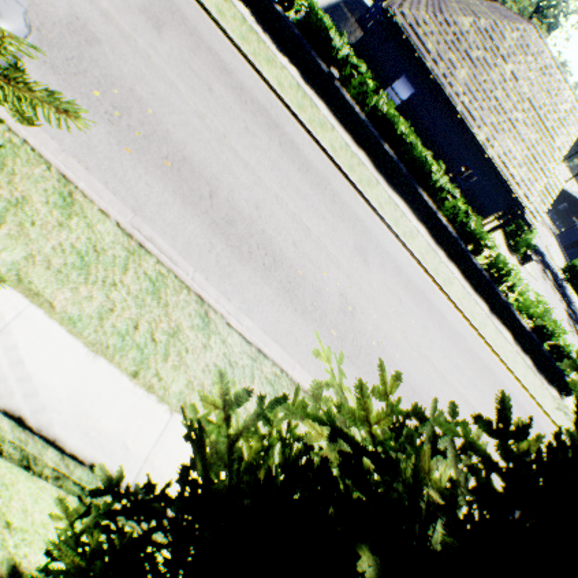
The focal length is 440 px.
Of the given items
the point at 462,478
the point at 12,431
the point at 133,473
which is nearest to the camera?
the point at 462,478

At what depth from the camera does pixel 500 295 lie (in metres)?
20.0

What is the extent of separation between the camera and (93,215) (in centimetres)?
675

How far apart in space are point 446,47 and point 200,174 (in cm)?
1459

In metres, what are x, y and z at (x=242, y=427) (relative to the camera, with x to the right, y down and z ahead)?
(-0.23, 0.70, 2.25)

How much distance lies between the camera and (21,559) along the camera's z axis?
3742mm

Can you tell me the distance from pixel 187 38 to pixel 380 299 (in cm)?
868

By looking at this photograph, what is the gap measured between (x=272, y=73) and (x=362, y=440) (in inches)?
557

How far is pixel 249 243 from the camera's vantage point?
9315 millimetres

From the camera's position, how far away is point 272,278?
934cm

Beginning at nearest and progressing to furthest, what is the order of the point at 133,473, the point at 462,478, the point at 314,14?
the point at 462,478 < the point at 133,473 < the point at 314,14

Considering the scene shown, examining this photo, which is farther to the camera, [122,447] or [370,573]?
[122,447]

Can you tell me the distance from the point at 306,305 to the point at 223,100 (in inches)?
230

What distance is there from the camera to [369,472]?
2.36 metres

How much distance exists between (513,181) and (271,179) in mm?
14027

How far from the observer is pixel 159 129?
8946 millimetres

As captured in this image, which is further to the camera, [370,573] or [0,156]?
[0,156]

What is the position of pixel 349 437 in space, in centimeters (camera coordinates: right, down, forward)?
(30, 74, 216)

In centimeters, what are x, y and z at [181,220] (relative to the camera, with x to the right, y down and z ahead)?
(-196, -126, 819)

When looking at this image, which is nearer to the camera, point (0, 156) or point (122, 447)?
point (122, 447)

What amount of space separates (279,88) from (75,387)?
11.8m

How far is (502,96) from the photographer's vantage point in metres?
19.3

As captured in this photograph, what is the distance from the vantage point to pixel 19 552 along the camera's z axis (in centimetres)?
380
